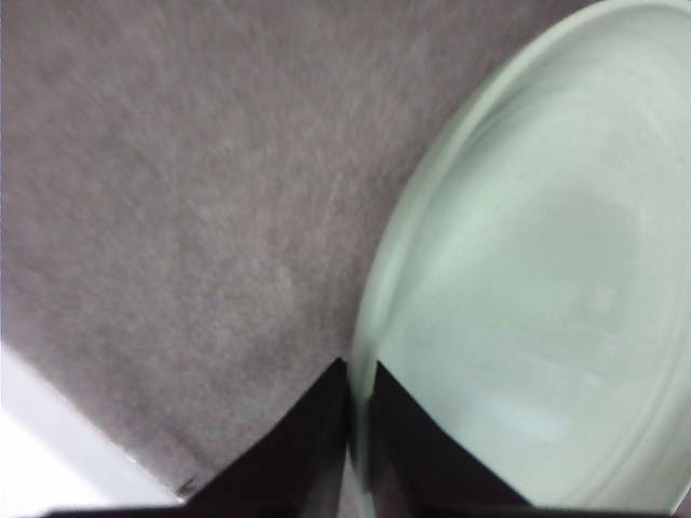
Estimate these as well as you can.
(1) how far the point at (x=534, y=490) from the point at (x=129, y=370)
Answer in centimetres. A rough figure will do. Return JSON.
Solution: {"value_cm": 15}
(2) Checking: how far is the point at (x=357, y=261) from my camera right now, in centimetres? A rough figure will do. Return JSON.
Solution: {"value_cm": 19}
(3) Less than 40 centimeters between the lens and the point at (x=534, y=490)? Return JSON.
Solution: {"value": true}
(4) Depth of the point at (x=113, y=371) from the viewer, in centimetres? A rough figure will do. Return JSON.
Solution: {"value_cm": 19}
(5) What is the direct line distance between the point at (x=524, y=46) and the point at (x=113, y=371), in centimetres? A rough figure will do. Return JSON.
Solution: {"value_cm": 20}
